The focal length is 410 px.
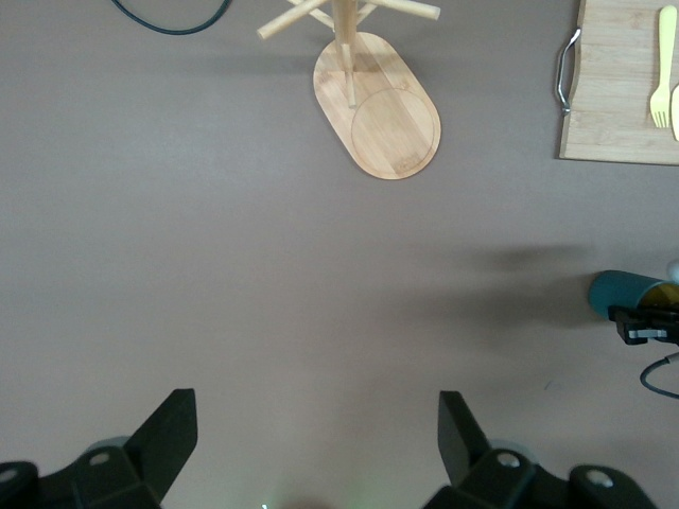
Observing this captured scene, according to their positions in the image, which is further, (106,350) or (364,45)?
(106,350)

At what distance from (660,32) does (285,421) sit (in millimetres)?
792

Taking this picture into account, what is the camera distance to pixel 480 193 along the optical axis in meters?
0.617

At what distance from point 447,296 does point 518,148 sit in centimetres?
24.4

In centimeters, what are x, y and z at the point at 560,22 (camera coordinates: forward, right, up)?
(57.6, 30.8, 33.5)

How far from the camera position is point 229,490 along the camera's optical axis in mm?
702

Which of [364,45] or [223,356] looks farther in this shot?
[223,356]

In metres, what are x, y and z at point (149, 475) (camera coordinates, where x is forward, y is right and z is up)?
(0.117, -0.056, -0.062)

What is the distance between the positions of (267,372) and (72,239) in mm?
367

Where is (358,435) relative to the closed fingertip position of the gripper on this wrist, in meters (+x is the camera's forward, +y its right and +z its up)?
(0.519, 0.036, -0.232)

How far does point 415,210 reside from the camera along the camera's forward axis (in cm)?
62.1

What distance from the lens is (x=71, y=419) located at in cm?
68.0

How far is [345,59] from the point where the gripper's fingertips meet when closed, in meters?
0.452

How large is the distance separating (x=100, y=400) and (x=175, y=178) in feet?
1.278

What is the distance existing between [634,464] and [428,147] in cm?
63.6

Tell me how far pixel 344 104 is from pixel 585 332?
516mm

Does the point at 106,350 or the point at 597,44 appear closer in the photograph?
the point at 597,44

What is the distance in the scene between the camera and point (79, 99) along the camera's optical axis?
1.956 feet

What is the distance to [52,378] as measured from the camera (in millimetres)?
668

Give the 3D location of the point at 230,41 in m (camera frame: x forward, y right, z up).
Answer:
(0.584, -0.160, 0.311)

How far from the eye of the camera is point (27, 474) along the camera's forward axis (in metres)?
0.098

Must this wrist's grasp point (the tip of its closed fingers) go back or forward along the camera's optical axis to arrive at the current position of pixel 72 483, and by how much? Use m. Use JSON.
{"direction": "back", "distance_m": 0.067}

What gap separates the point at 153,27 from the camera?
1.906ft

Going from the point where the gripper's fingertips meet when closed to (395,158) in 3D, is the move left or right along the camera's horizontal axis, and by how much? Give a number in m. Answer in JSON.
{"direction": "right", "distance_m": 0.086}

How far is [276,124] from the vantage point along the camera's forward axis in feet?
1.975
